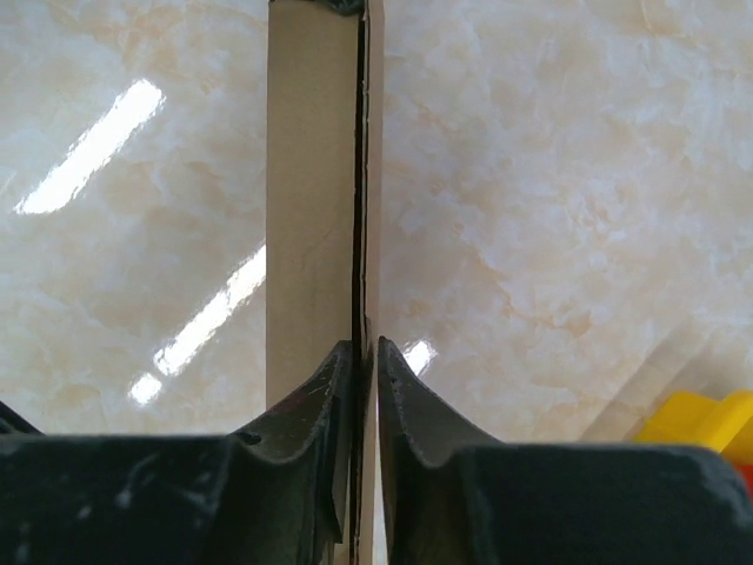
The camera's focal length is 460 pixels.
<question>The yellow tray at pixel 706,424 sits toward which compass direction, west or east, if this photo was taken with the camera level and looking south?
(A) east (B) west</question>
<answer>(B) west</answer>
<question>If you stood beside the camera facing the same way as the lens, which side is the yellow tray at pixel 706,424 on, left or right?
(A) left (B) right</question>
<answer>(B) right</answer>
